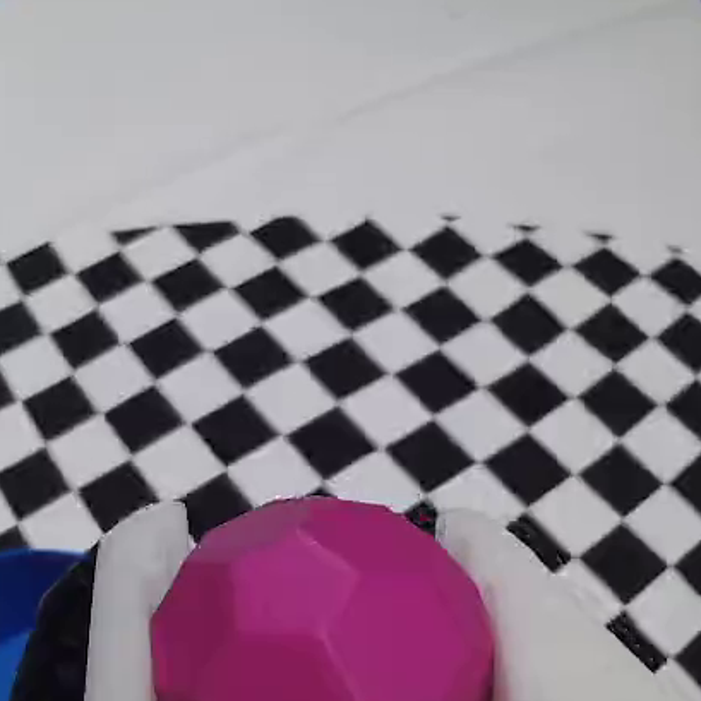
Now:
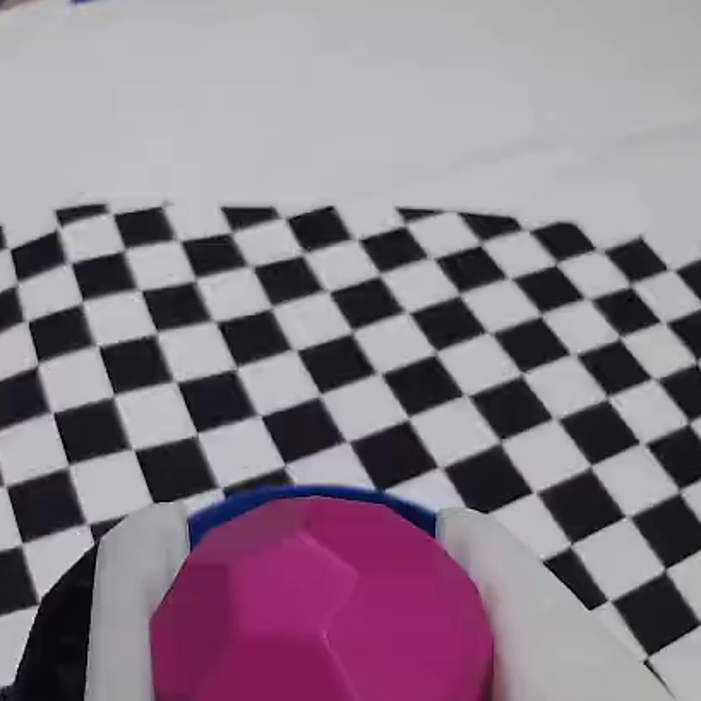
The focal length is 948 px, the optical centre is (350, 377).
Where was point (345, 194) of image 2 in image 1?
[57, 224]
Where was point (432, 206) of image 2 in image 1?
[143, 219]
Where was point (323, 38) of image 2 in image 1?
[40, 63]
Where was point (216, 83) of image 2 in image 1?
out of view
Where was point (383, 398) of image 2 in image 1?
[100, 431]
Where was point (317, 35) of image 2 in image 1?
[35, 60]
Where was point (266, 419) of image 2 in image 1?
out of view
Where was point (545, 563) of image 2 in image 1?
hidden
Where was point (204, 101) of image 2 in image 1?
out of view
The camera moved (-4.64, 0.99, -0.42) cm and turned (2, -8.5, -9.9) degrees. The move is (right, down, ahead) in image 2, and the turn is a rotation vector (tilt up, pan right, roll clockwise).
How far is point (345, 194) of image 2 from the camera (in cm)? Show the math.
In image 1: (57, 224)
Lens distortion: too large to triangulate
Depth ≈ 35.1 cm
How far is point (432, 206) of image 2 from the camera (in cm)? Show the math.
In image 1: (143, 219)
Lens distortion: too large to triangulate
Depth ≈ 34.8 cm
